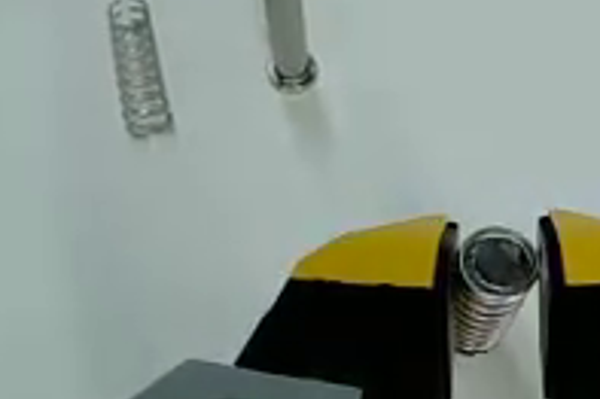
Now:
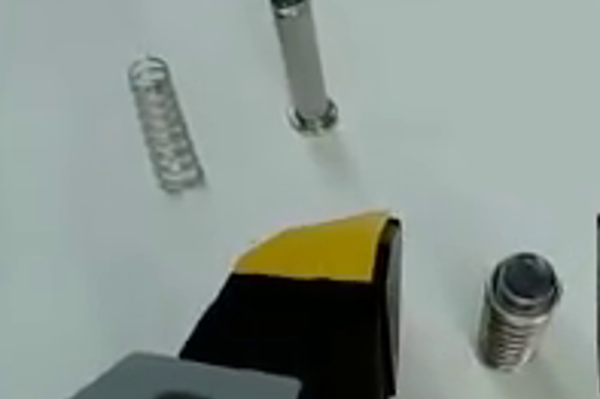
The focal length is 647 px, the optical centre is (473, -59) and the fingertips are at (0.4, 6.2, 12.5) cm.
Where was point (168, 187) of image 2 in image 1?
[134, 130]
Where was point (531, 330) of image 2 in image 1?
[501, 316]
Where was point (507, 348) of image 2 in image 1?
[471, 333]
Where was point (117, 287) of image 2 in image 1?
[77, 231]
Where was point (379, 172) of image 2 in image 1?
[356, 136]
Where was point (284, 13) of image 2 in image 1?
out of view
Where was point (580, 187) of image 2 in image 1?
[553, 171]
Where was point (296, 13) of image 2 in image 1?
out of view
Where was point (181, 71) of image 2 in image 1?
[161, 13]
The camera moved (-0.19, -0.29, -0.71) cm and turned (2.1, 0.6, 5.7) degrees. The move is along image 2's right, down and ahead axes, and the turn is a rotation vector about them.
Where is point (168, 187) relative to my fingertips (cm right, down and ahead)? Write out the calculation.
Match in image 1: (134, 130)
Lens distortion: too large to triangulate
Estimated depth ≈ 18.4 cm
Right of the camera ≈ -10.0 cm
Down from the camera ≈ 8.1 cm
From the fingertips = (right, down, depth) − fingertips = (-10.0, 8.1, 18.4) − (0.4, 6.2, 12.5) = (-10.4, 1.9, 5.9) cm
Between the fingers? no
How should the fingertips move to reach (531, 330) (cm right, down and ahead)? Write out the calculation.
Match in image 1: (501, 316)
Lens distortion: too large to triangulate
Estimated depth ≈ 13.1 cm
Right of the camera ≈ 1.3 cm
Down from the camera ≈ 9.1 cm
From the fingertips = (right, down, depth) − fingertips = (1.3, 9.1, 13.1) − (0.4, 6.2, 12.5) = (0.9, 2.9, 0.6) cm
Between the fingers? no
